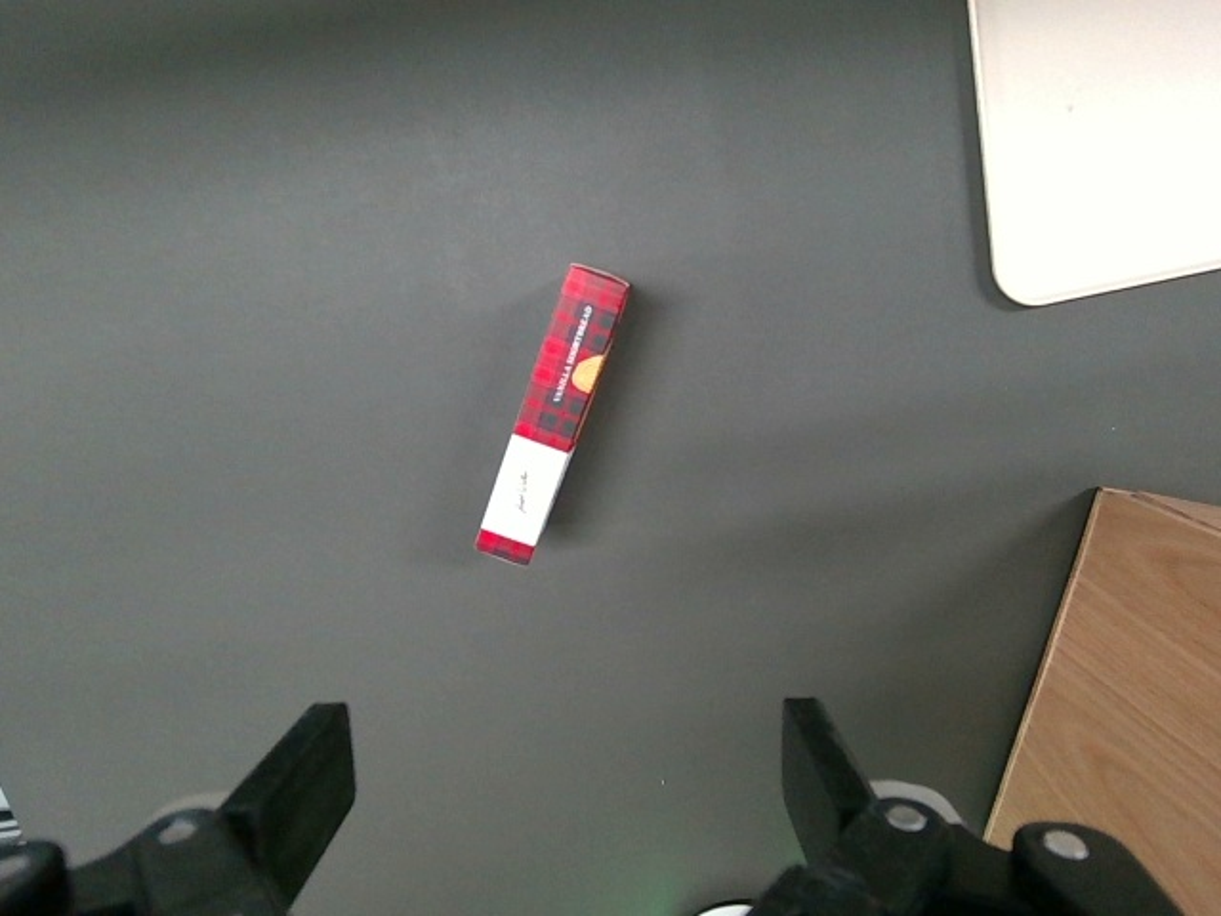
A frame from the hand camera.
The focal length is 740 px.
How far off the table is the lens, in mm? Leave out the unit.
592
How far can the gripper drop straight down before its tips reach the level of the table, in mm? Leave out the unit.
447
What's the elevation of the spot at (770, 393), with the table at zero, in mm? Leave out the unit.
0
